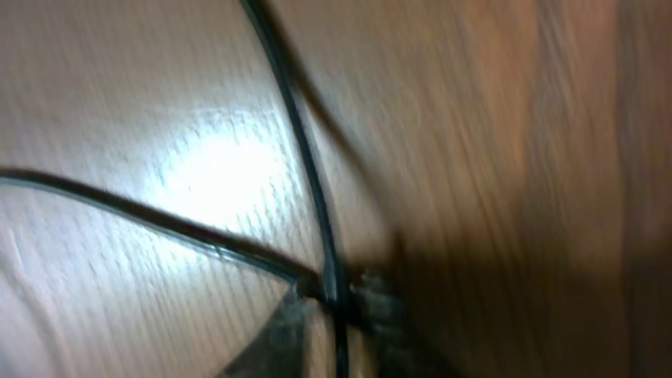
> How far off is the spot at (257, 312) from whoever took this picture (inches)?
4.4 inches.
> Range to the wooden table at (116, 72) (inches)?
4.3 inches.
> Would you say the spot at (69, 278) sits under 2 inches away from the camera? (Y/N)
N.
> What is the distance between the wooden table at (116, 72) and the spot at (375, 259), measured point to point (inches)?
4.0 inches.
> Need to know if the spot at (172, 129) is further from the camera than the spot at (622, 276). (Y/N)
Y.
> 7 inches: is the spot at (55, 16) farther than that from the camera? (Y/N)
N.
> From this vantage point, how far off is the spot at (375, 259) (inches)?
3.9 inches.
